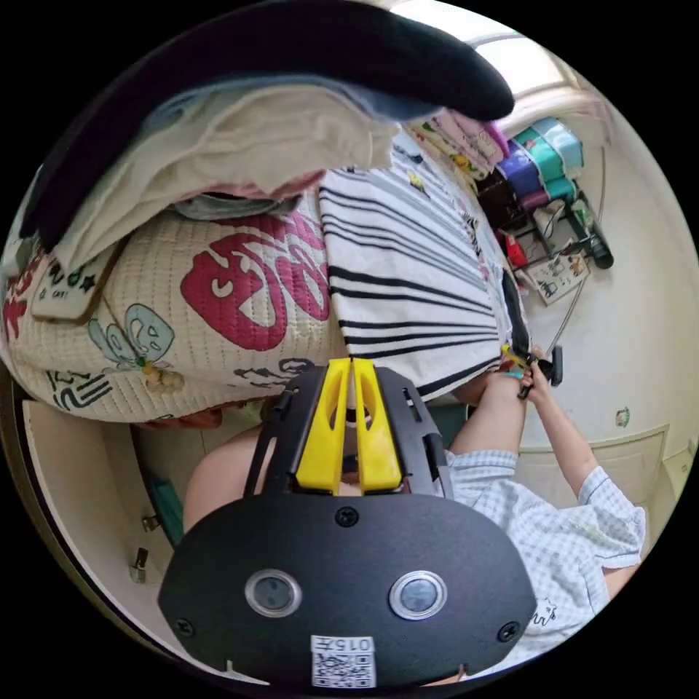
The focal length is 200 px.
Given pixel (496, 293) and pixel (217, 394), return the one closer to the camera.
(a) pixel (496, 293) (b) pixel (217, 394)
b
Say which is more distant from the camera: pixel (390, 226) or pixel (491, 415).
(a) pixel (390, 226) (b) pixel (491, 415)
b
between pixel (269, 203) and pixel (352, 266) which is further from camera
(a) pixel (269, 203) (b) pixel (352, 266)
b
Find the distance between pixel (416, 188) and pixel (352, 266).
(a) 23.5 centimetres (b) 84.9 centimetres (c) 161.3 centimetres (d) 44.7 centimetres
d
